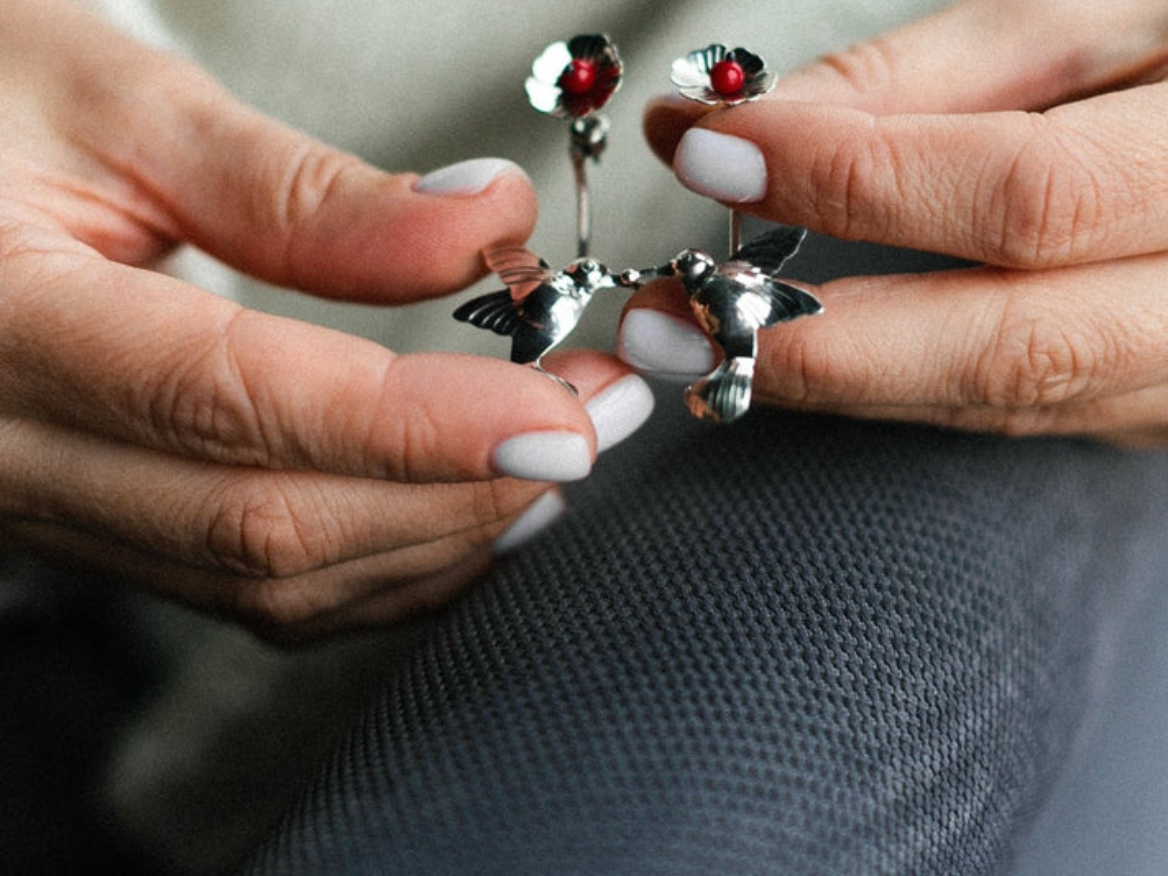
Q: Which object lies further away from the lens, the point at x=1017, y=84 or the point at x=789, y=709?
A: point at x=1017, y=84
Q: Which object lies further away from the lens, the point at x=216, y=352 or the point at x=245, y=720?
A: point at x=245, y=720
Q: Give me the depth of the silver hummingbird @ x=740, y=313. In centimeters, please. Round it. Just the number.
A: 27
